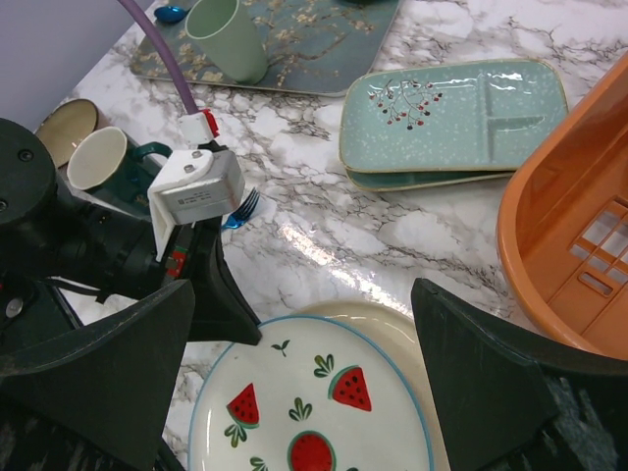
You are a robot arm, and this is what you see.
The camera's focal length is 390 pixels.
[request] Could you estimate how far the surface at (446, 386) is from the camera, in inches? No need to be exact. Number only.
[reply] 4
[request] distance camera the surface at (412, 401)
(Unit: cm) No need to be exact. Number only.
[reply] 28
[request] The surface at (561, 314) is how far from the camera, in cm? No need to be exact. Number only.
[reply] 31
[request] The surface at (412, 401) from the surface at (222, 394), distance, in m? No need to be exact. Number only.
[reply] 0.16
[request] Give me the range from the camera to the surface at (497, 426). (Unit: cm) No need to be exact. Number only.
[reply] 8
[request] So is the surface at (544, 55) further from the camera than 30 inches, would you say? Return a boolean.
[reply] false
